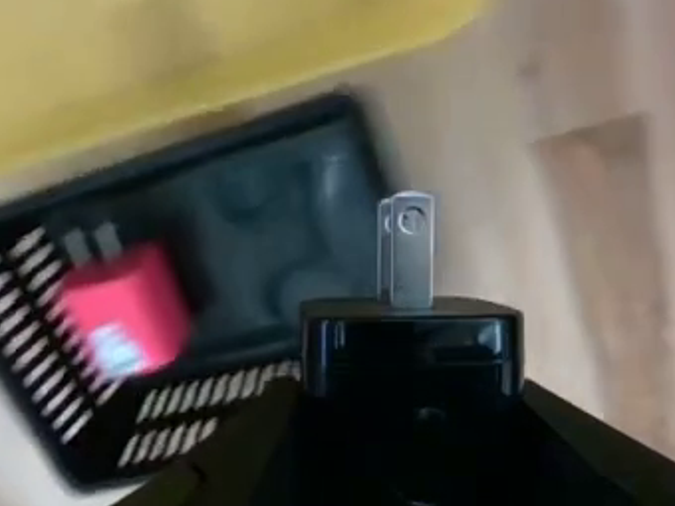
Input: Camera-wise, the small black charger plug at (407, 366) or the pink-red block at (122, 314), which is closer?
Output: The small black charger plug
Input: Between the metal prong at (405, 251) and the black basket at (235, 235), which is at greater depth?
Output: The black basket
Input: what is distance of the surface at (668, 256) to the camera
Output: 233mm
Input: Is the separation between the surface at (193, 211) and the camera under 370mm?
Output: Yes
Input: How far away from the viewer does the surface at (149, 300) sit?
Output: 229mm
Input: Guess how far the surface at (179, 100) is from the lens.
Output: 229mm
Input: Depth check: is the surface at (465, 354) in front of the surface at (622, 217) from the camera's point of view?
Output: Yes
